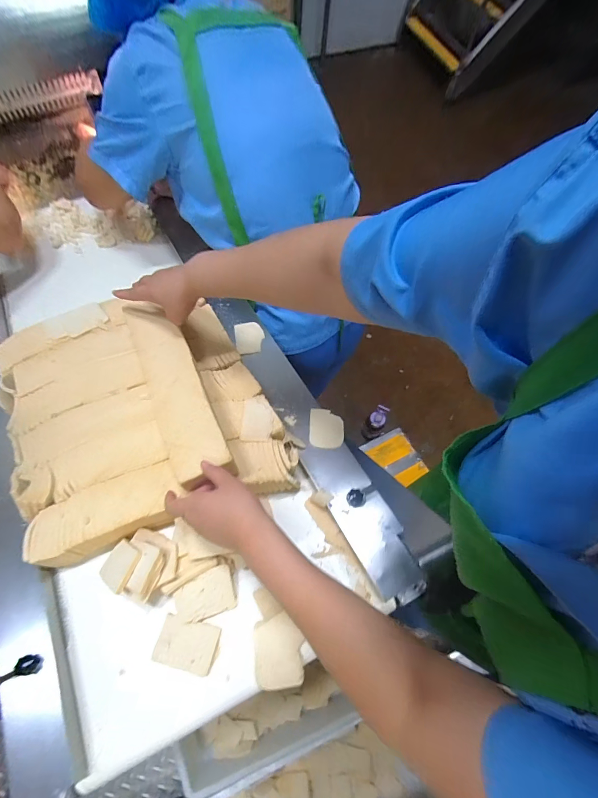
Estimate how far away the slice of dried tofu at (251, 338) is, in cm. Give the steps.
Edge pixels: (249, 322), (249, 355)
True span ≈ 6.6 cm
Span in the image = 355 - 322 = 33 px
Focal length ≈ 330 px
Distance = focal length × true span / span in the image = 330 × 6.6 / 33 = 66.0 cm
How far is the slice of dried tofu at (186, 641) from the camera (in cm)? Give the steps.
Edge pixels: (159, 635), (217, 654)
True span ≈ 7.9 cm
Span in the image = √((217 - 159)² + (654 - 635)²) = 61 px
Distance = focal length × true span / span in the image = 330 × 7.9 / 61 = 42.7 cm
